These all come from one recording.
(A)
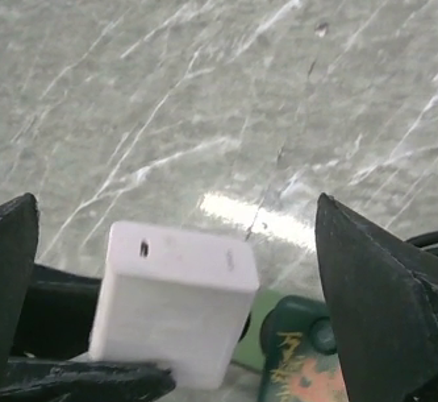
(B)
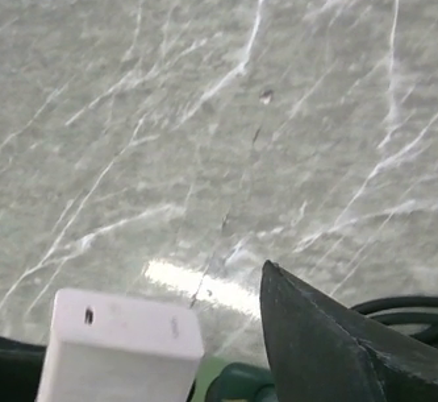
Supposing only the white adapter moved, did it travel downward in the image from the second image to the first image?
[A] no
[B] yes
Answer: [A]
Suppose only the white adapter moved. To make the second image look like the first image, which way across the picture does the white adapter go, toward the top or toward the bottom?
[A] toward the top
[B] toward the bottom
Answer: [A]
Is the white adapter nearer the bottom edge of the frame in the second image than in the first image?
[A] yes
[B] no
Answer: [A]
